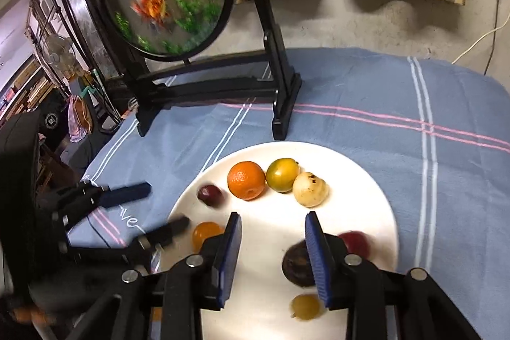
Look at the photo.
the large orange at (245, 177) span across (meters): 0.044
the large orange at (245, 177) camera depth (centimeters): 25.0
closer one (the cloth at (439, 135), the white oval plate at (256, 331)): white oval plate
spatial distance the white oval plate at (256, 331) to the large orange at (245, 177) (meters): 0.169
